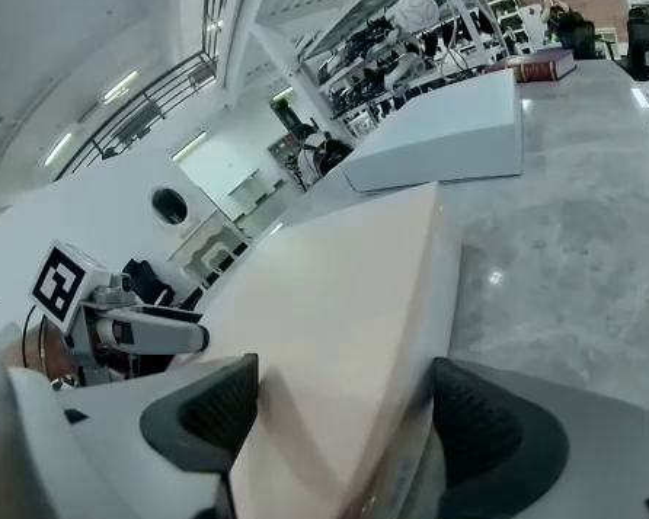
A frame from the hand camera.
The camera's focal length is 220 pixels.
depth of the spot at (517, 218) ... 14.7 centimeters.
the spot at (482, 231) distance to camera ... 16.3 centimeters.
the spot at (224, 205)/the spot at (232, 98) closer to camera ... The spot at (232, 98).
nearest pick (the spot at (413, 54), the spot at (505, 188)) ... The spot at (505, 188).
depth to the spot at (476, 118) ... 18.2 centimeters.
